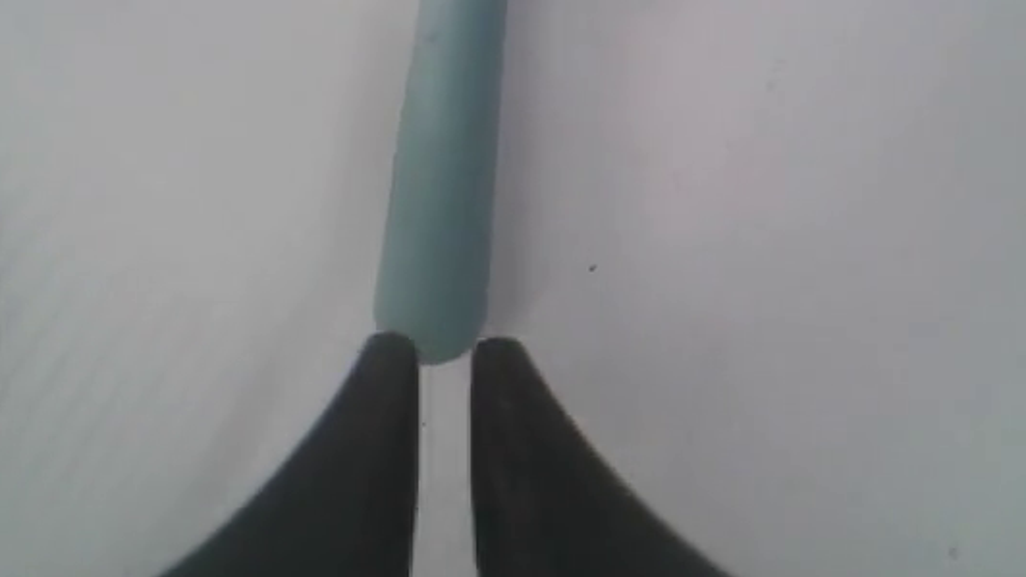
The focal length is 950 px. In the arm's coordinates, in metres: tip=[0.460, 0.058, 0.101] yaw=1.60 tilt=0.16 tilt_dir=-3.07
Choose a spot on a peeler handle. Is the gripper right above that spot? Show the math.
Peeler handle: pixel (448, 163)
Spot straight below the gripper: (438, 237)
Error right in the image ≈ 0.001 m
Error up in the image ≈ 0.015 m
Image right, in the arm's axes = (cos(yaw), sin(yaw)) = (cos(1.60), sin(1.60)) = (-0.029, 1.000)
Image up, in the arm's axes = (-sin(yaw), cos(yaw)) = (-1.000, -0.029)
Move = error right × image right + error up × image up = 0.001 × (-0.029, 1.000) + 0.015 × (-1.000, -0.029) = (-0.015, 0.001) m
Goal = tip + move = (0.460, 0.058) + (-0.015, 0.001) = (0.445, 0.059) m
Distance to move = √((-0.015)² + 0.001²) = 0.015 m
Lined up (within 0.02 m)? 0.015 < 0.02, so yes
